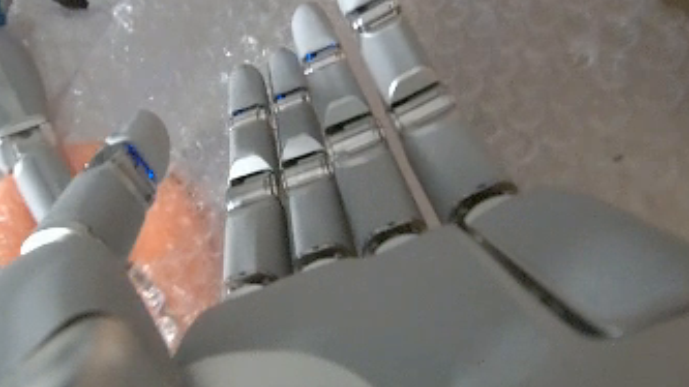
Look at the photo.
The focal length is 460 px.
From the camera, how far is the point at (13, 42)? 17.8 cm.
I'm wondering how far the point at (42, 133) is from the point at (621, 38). 24.0 cm.
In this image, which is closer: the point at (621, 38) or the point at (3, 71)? The point at (3, 71).
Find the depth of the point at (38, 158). 16.8 cm.
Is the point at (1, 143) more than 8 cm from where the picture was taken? Yes.
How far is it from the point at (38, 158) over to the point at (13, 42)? 5.4 cm.
